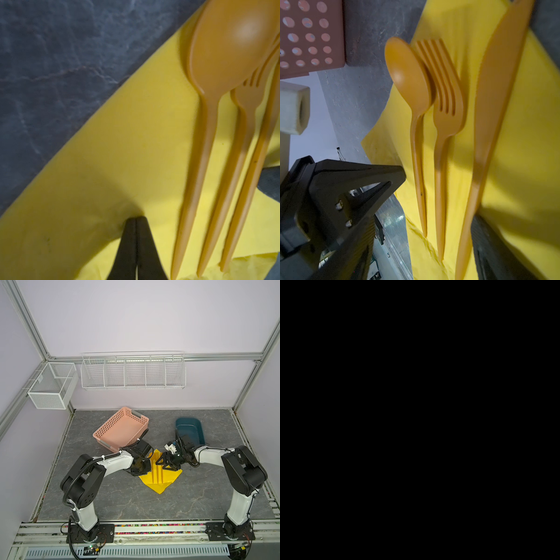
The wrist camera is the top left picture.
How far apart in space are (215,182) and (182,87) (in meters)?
0.065

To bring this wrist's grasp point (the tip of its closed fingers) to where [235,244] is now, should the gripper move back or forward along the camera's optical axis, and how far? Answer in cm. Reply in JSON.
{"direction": "forward", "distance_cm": 3.7}

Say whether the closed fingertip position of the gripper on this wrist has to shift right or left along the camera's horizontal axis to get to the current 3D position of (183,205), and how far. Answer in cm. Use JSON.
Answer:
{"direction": "right", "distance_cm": 3.2}

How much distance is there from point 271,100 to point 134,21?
0.303ft

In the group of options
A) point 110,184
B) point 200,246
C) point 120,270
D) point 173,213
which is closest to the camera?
point 120,270

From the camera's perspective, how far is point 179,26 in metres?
0.071

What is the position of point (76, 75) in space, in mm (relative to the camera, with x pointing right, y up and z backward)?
(-26, 25, -64)

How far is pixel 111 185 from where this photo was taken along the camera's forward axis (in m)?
0.082

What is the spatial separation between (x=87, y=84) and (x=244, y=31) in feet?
0.243

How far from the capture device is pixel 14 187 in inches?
2.71

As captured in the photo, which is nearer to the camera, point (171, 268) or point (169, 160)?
point (169, 160)

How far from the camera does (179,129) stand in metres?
0.085

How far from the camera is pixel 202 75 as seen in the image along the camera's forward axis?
7.5 centimetres

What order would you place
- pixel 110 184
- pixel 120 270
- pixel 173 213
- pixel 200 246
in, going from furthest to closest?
1. pixel 200 246
2. pixel 173 213
3. pixel 110 184
4. pixel 120 270

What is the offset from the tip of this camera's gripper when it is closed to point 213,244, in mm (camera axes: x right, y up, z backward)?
(60, -25, -28)

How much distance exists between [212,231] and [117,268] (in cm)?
8.7

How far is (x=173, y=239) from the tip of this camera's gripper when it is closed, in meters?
0.034

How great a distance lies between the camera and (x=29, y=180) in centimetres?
7.0

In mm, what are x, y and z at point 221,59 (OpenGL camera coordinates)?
(38, 35, -75)

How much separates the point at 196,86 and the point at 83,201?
0.078 m

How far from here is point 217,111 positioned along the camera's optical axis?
0.085m

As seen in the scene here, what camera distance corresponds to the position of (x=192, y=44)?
0.069 metres

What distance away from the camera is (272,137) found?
113 mm

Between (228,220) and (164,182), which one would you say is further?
(228,220)

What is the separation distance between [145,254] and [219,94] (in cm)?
7.8

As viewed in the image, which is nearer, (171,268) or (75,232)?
(75,232)

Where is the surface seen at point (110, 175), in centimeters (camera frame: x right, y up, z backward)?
(-1.5, -1.7, -8.0)
